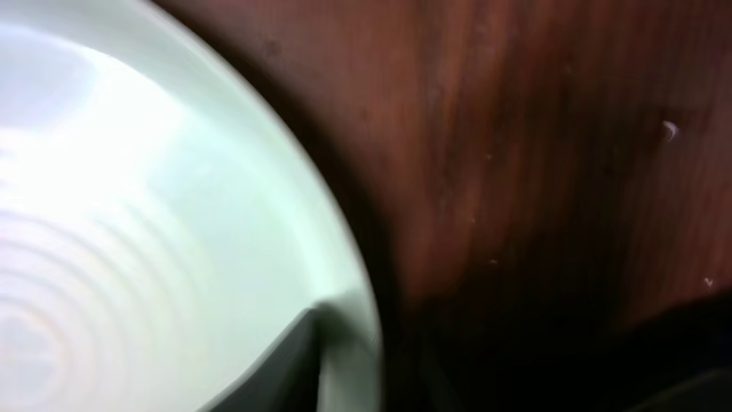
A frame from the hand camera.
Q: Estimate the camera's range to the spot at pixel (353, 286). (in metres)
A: I'd say 0.088 metres.
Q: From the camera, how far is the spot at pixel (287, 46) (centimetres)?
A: Somewhere near 8.1 centimetres.
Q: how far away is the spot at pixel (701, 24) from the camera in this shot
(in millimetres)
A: It's roughly 87 millimetres from the lens.
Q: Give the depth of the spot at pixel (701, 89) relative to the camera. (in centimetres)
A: 9.1 centimetres from the camera.
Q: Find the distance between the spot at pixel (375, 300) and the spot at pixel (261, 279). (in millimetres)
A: I'd say 29 millimetres.
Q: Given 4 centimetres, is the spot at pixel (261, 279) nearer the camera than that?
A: no
